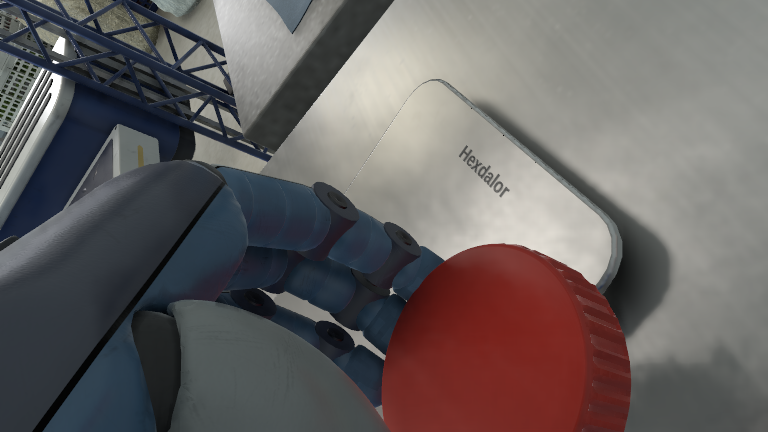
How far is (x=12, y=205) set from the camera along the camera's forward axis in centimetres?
75.9

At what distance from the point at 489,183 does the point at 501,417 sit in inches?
7.11

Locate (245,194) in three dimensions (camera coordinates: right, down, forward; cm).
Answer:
(-2.6, -0.4, 12.7)

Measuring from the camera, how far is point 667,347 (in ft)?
0.787

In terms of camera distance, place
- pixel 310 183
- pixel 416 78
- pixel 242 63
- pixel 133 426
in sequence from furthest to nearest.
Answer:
pixel 242 63
pixel 310 183
pixel 416 78
pixel 133 426

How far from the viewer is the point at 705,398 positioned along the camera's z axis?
0.739 ft

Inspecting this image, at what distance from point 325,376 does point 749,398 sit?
183 millimetres

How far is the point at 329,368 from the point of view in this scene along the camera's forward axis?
88 mm

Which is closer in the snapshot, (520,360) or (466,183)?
(520,360)

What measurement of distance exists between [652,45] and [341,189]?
208 millimetres

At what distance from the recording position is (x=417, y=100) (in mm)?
366

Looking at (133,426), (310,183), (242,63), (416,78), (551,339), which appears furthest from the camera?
(242,63)

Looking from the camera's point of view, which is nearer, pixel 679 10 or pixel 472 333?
pixel 472 333

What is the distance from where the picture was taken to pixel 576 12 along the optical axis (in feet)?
1.059

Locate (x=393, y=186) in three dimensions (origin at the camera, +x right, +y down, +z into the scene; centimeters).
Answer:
(0.5, -1.6, 35.8)

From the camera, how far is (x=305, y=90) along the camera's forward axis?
0.547 meters

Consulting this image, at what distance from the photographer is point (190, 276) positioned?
93 millimetres

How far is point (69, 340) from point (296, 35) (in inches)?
19.84

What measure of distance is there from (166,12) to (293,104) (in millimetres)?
3538

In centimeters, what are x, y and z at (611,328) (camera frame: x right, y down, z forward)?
(4.5, 2.2, 13.3)

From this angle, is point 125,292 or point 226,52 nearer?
point 125,292

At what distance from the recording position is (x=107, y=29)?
11.616 ft

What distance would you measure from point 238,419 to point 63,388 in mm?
20
